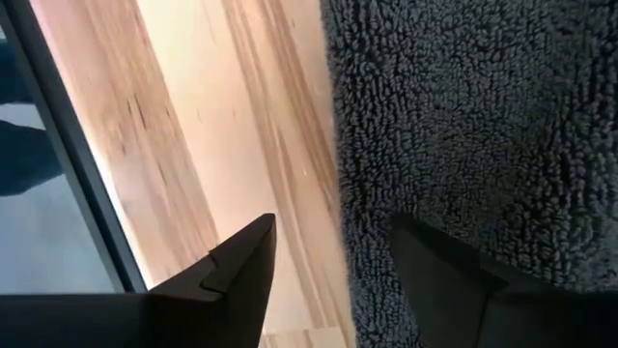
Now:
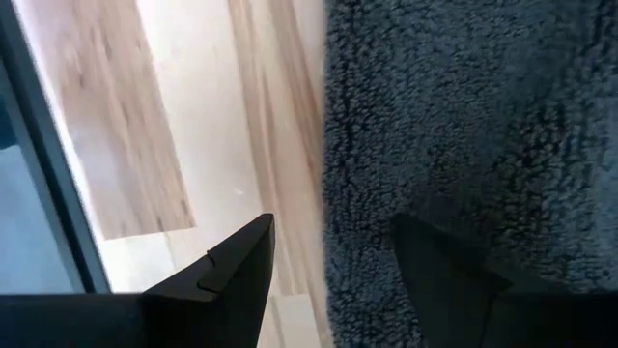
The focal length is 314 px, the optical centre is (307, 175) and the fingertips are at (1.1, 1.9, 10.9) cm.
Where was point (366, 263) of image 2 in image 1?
[389, 306]
